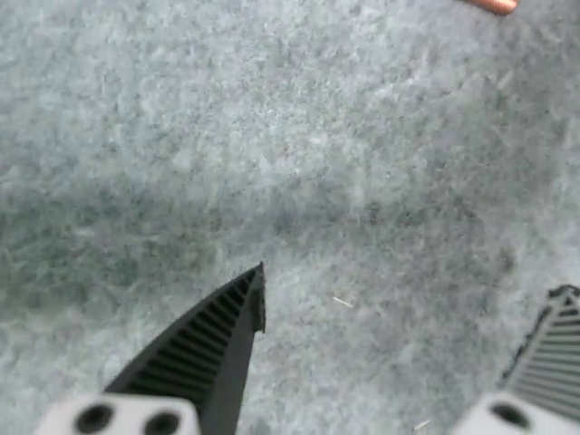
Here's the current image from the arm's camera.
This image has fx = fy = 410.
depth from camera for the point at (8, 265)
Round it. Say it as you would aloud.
fourteen centimetres

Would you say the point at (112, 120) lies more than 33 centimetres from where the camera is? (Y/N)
N

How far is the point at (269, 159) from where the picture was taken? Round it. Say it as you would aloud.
sixteen centimetres

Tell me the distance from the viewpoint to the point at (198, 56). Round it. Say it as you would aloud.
sixteen centimetres

